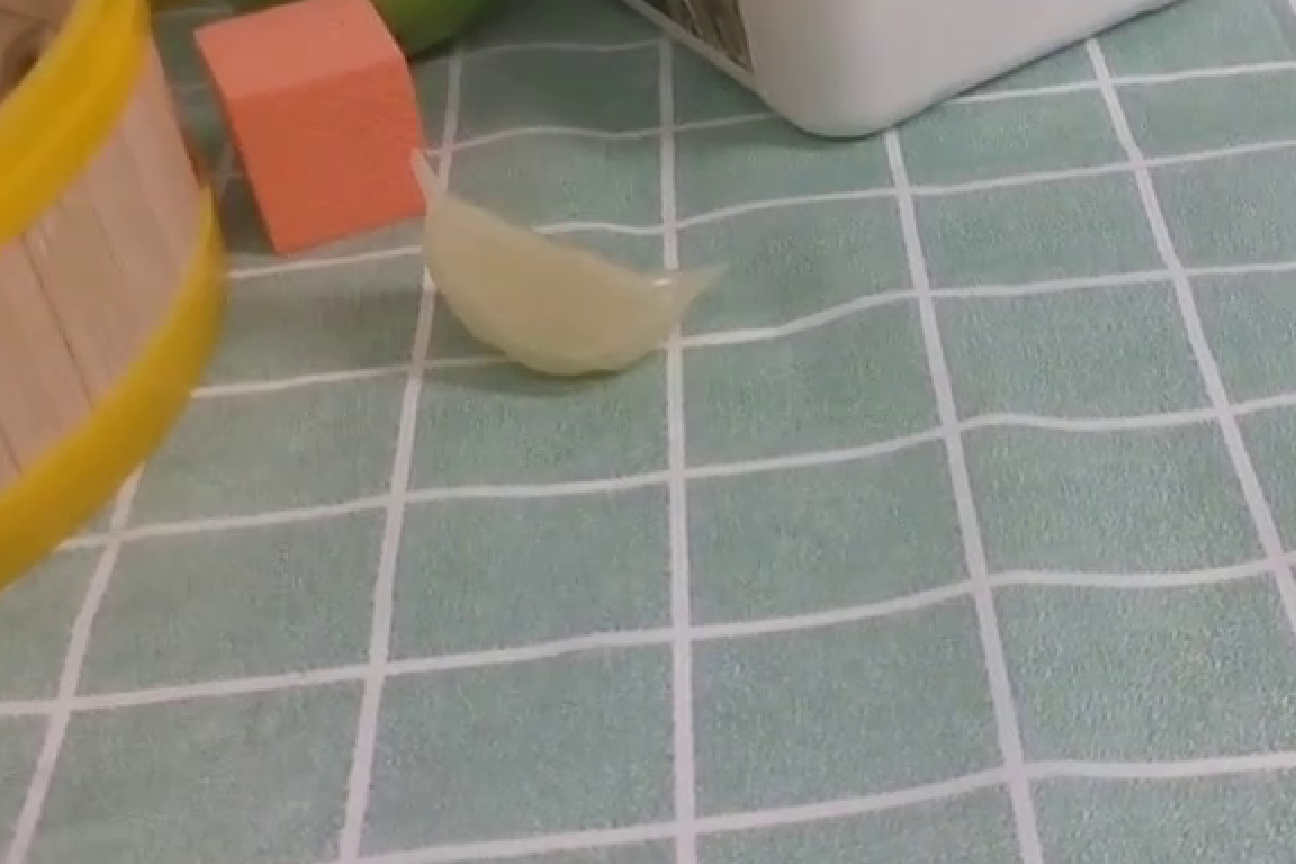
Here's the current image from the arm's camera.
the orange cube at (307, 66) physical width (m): 0.036
